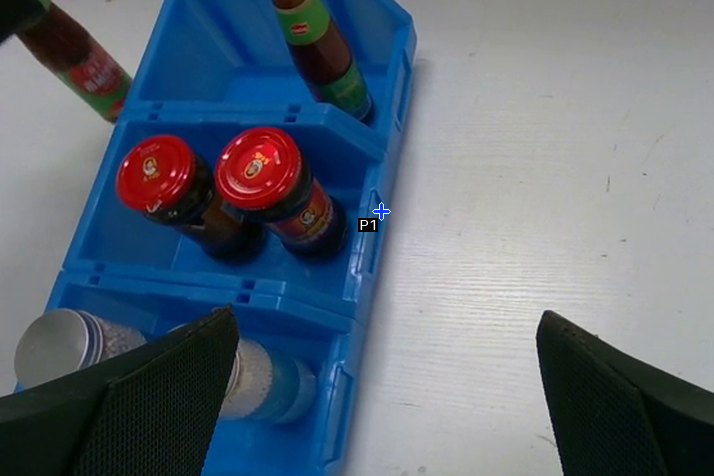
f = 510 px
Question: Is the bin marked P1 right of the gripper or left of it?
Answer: Left

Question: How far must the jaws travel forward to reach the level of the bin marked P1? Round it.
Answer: 10 inches

